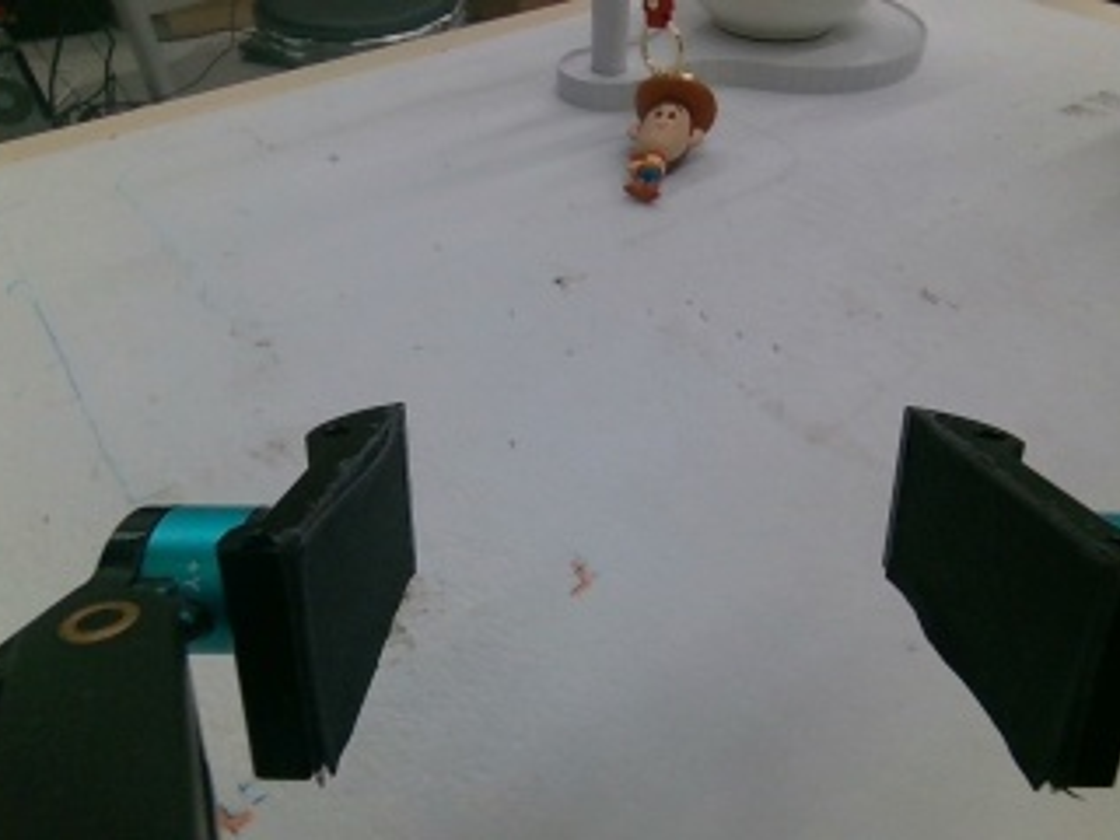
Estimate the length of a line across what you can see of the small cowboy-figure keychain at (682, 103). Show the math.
Real span ≈ 3.9 cm
Edge pixels: (634, 98), (714, 107)
Span in pixels = sqrt((714 - 634)^2 + (107 - 98)^2) = 81 px
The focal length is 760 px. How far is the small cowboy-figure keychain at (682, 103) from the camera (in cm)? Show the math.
Distance from the camera = focal length * real span / span in pixels = 760 * 3.9 / 81 = 36.6 cm
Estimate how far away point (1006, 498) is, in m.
0.081
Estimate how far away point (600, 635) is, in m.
0.195
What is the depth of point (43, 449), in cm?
23.7
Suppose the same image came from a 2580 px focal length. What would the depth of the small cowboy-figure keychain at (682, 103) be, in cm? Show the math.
Distance from the camera = focal length * real span / span in pixels = 2580 * 3.9 / 81 = 124.2 cm
